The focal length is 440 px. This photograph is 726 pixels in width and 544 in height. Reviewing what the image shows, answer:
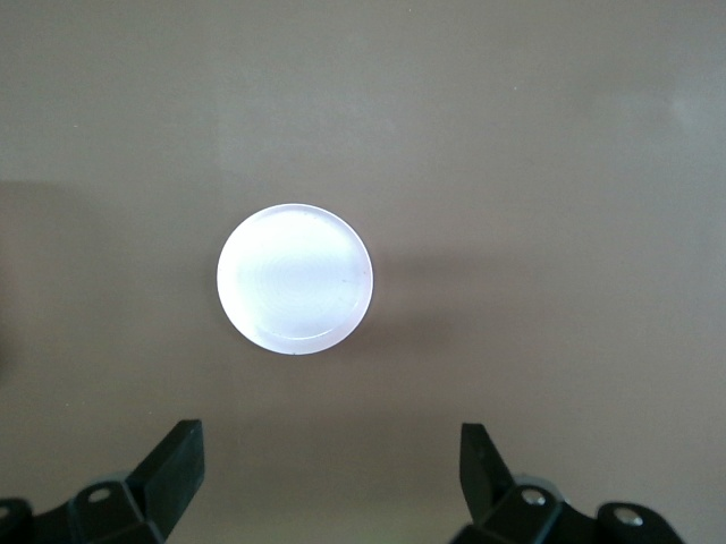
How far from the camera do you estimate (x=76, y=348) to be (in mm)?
545

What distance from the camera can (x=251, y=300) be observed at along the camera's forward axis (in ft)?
1.777

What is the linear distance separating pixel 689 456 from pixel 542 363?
0.272 metres

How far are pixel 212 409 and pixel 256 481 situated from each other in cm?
12.0

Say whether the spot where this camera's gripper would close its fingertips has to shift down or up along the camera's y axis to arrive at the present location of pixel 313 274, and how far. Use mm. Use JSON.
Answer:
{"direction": "up", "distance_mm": 59}

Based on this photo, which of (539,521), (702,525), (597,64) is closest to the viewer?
(539,521)

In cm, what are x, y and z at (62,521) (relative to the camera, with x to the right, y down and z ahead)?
(-7.1, 5.8, 10.2)

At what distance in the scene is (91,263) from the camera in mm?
525

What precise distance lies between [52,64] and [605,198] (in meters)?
0.663

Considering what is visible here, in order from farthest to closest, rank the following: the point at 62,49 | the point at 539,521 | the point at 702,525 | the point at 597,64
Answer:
the point at 702,525 → the point at 597,64 → the point at 62,49 → the point at 539,521

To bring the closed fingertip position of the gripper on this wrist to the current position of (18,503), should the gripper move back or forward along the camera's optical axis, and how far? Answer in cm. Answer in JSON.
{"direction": "back", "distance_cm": 5.8}

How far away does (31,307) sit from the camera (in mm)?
531

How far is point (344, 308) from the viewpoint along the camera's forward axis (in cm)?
54.9

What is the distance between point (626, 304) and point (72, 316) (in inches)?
27.89

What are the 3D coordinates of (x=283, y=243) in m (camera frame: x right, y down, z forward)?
(-0.100, -0.037, 0.532)

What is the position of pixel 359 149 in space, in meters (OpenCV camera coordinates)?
(-0.008, -0.147, 0.518)

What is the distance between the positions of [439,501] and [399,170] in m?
0.459

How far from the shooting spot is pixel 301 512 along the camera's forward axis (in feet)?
1.994

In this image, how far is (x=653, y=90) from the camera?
524mm

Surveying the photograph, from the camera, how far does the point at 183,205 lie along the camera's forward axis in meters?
0.518

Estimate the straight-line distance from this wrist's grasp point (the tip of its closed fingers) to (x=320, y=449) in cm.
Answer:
46.5

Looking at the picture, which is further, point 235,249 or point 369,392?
point 369,392

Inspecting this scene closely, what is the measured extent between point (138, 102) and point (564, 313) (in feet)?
1.897

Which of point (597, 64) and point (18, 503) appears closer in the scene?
point (18, 503)

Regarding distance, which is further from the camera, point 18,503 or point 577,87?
point 577,87

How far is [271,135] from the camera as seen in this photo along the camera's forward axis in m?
0.508

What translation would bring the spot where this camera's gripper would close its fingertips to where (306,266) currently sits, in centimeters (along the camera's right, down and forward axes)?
(-6.1, -6.8, 37.6)
